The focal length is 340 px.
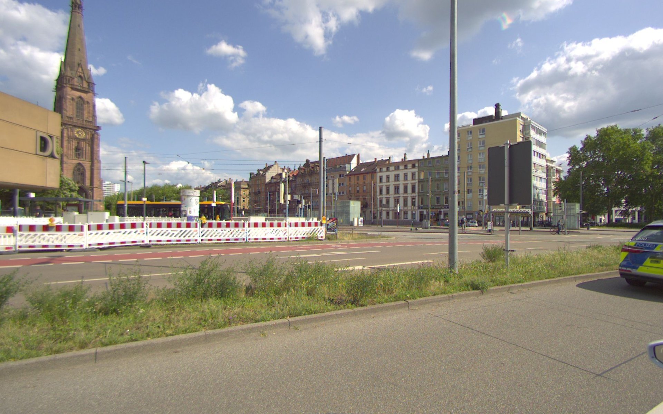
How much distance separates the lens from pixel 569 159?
73.8 metres

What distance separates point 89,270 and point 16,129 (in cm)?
1695

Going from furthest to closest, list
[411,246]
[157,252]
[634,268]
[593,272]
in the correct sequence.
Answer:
[411,246] > [157,252] > [593,272] > [634,268]

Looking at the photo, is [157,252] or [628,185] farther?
[628,185]

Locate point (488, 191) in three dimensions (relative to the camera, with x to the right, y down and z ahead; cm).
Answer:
(434, -48, 956)

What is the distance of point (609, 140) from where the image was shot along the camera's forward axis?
67.6m

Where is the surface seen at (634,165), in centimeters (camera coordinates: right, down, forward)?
(5691, -796, 6439)

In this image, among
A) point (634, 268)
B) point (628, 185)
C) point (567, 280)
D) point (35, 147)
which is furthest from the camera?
point (628, 185)

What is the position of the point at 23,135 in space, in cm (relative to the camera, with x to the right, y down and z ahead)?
(-1799, -413, 1970)

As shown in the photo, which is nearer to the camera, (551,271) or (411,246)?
(551,271)

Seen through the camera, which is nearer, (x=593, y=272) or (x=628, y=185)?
(x=593, y=272)

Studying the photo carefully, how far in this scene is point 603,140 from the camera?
67.4 m

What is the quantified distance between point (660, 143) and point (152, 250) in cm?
8991

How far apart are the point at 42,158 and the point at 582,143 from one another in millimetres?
86751

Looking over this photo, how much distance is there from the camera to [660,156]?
63.9 metres

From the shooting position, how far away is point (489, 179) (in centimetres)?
953

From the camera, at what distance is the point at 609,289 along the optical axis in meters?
6.76

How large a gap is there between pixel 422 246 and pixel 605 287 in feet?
28.0

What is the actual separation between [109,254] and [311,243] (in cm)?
793

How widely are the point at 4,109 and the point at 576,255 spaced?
27582mm

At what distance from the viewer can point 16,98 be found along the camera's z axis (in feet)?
62.8

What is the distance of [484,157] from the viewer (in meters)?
9.59

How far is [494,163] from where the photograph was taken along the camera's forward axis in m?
9.35
